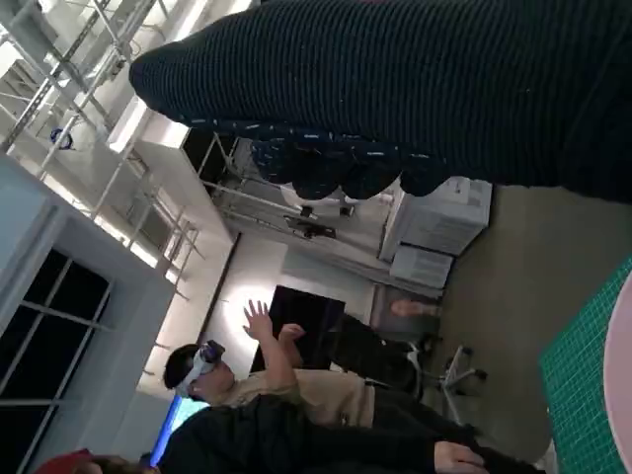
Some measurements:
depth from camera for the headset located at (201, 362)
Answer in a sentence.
The headset located at (201, 362) sits about 125.9 cm away.
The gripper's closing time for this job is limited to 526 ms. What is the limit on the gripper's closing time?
The gripper's closing time is limited to 526 ms.
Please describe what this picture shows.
A tilted view of an indoor workspace shows a dark ribbed glove-like object up close, with people, a screen and an office chair beyond it.
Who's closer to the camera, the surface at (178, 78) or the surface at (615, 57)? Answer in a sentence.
The nearer one is the surface at (615, 57).
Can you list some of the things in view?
People, dark ribbed glove-like object, screen, office chair, green mat, metal framing
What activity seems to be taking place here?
Someone seems to be trying out a head-worn device with their hands raised.
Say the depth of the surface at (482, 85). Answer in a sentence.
It's about 8.3 cm away.
